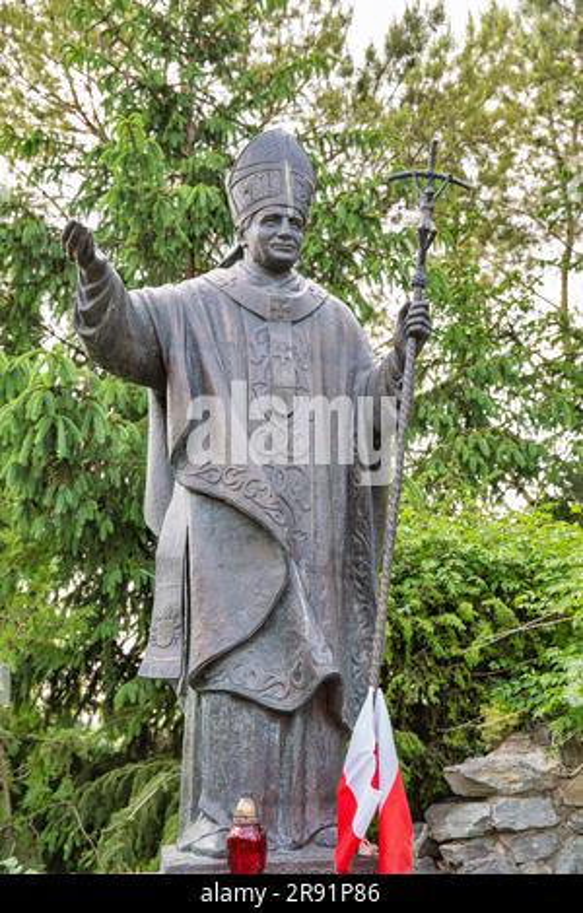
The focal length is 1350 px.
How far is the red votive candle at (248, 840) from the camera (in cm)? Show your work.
Endpoints: (246, 796), (245, 874)
Real size: about 21.2 cm
Apparent size = sqrt((246 - 245)^2 + (874 - 796)^2) = 78 px
Depth = focal length * real size / apparent size = 1350 * 21.2 / 78 = 366.9 cm
